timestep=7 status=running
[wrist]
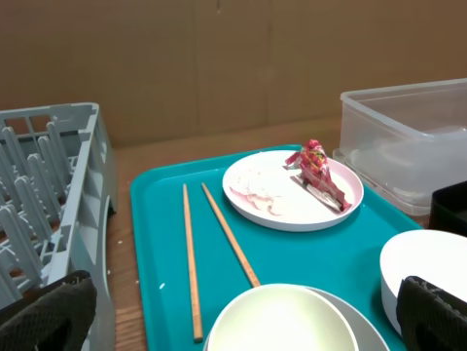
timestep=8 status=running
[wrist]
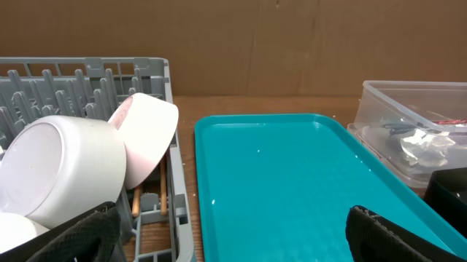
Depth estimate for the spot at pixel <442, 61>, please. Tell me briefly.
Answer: Maybe 68.4 cm.
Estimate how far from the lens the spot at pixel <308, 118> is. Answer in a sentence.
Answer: I'd say 52.4 cm.
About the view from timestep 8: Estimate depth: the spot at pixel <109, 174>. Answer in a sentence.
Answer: I'd estimate 20.8 cm.
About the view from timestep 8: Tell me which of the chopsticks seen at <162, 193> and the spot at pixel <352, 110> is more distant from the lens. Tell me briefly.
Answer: Looks like the spot at pixel <352, 110>.
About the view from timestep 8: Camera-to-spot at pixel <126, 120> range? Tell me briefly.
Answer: Looks like 25.0 cm.
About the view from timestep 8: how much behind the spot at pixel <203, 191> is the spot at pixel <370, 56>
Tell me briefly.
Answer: About 31.5 cm.
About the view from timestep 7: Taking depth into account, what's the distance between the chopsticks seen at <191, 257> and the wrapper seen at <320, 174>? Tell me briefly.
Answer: Approximately 20.3 cm.
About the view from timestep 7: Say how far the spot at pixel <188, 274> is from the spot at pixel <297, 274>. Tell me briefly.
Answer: Just about 11.0 cm.
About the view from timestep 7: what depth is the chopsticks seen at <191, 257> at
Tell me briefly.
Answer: Looks like 33.4 cm.
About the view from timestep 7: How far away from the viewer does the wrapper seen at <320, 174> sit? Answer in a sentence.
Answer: That's 42.1 cm.
